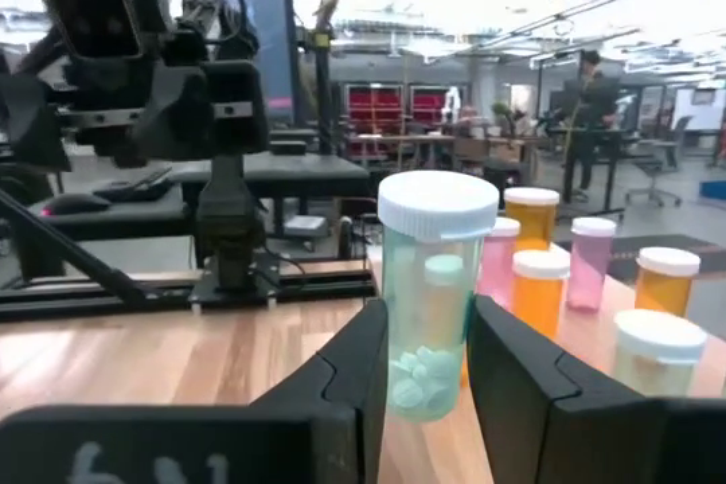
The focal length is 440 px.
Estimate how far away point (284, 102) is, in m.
0.84
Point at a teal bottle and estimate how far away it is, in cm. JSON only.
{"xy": [432, 303], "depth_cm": 10.1}
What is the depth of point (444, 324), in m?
0.10
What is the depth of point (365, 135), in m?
5.58
